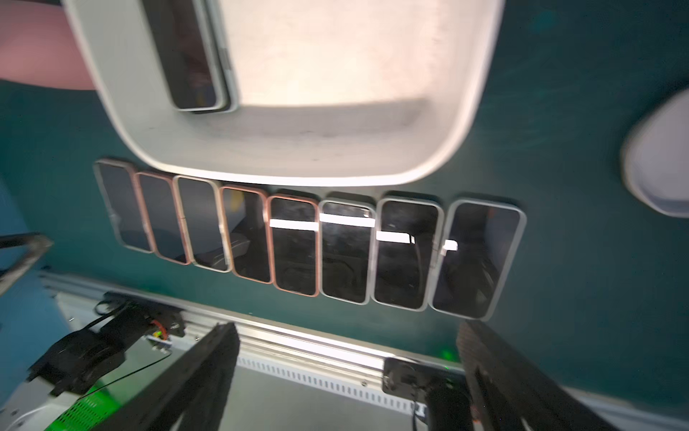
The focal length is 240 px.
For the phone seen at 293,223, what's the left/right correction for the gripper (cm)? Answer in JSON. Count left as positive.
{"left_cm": 7.5}
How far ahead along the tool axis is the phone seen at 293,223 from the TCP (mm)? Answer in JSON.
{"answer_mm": 224}
